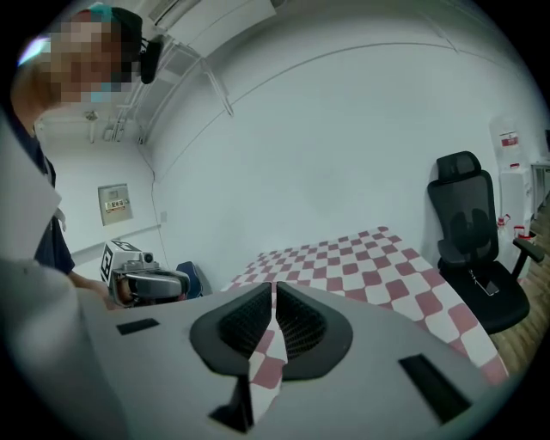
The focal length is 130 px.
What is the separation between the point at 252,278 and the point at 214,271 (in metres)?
1.008

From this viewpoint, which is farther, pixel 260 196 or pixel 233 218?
pixel 233 218

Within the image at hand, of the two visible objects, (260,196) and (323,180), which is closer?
(323,180)

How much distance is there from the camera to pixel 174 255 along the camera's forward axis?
184.6cm

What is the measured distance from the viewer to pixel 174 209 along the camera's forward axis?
4.989 feet

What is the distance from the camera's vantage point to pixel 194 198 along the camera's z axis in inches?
51.43

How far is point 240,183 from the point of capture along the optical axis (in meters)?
1.045

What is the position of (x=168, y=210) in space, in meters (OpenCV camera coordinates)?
(-1.601, -0.131, 1.613)

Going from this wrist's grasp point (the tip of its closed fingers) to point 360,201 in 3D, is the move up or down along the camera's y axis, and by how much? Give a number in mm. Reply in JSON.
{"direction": "up", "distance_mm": 166}

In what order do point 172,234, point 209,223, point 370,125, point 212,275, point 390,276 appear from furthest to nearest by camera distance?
1. point 172,234
2. point 212,275
3. point 209,223
4. point 370,125
5. point 390,276

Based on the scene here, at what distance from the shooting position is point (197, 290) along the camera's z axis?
1.457 m

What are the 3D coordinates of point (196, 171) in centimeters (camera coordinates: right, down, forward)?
(-83.9, -50.6, 121.3)

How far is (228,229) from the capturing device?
1210mm

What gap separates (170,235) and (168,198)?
59.3cm

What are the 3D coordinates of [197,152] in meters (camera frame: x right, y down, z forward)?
(-0.822, -0.702, 1.161)

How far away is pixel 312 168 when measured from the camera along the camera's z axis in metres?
0.818

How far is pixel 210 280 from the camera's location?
1.556 m

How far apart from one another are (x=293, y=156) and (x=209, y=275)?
1700 millimetres

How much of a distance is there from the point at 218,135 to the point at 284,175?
2.482 feet

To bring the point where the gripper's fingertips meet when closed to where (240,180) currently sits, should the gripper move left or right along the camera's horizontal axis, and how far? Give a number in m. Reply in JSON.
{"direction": "left", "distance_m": 0.285}

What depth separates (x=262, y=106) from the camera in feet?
2.714

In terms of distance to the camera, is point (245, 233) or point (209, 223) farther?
point (209, 223)

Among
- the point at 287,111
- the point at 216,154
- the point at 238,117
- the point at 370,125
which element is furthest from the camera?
the point at 216,154

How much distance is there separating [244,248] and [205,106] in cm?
153.0

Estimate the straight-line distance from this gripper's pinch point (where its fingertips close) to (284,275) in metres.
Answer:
0.608

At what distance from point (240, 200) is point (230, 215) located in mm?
182

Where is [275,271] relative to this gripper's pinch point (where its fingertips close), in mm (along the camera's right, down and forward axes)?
(9, 259, 622)
